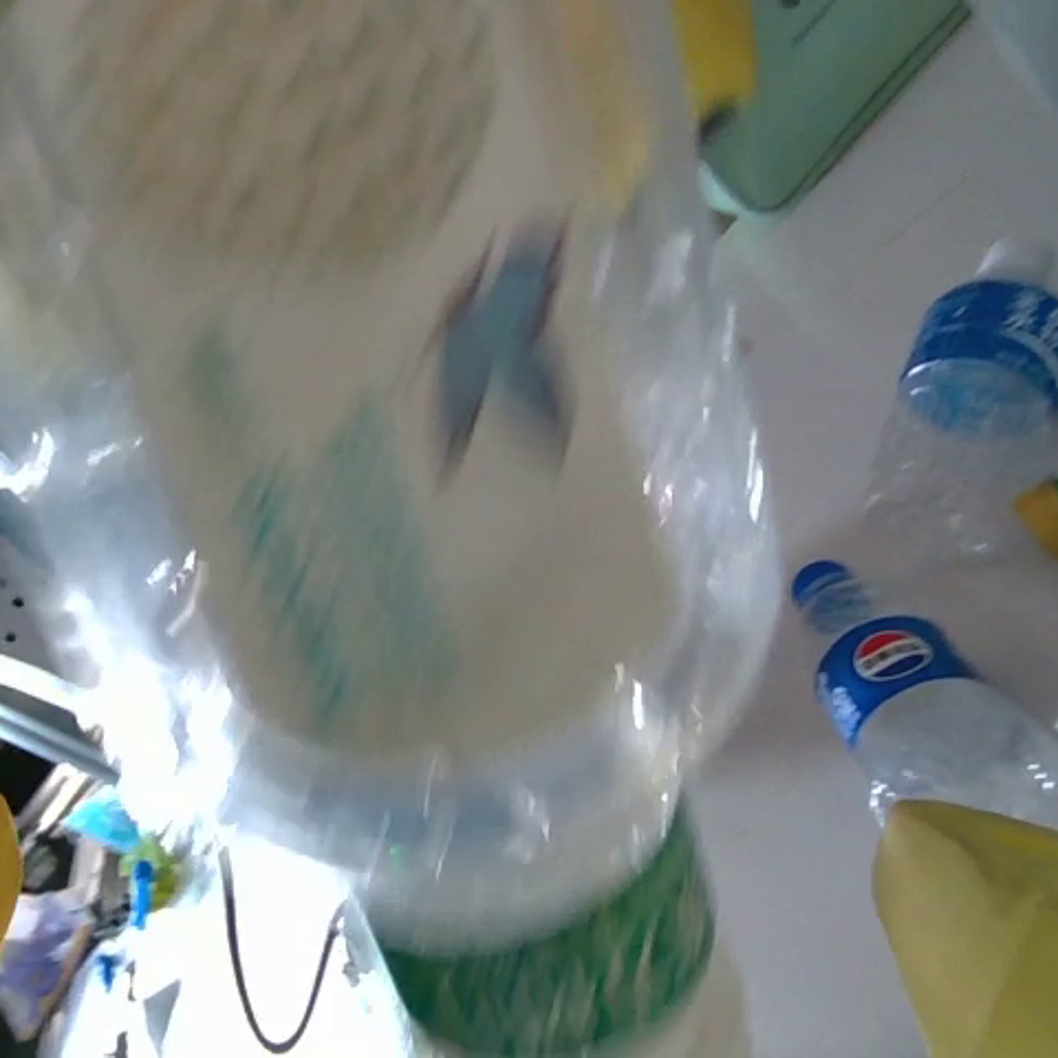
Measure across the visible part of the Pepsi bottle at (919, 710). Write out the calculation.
True size ≈ 5.5 cm
Edges: (864, 769), (965, 662)
Apparent size = √((965 - 864)² + (769 - 662)²) = 147 px
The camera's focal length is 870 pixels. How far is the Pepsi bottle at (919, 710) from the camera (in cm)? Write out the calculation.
Distance from the camera = focal length × true size / apparent size = 870 × 5.5 / 147 = 32.6 cm
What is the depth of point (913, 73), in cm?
63.5
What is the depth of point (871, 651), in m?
0.336
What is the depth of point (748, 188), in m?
0.644
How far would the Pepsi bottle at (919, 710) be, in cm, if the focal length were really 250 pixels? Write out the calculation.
Distance from the camera = focal length × true size / apparent size = 250 × 5.5 / 147 = 9.4 cm
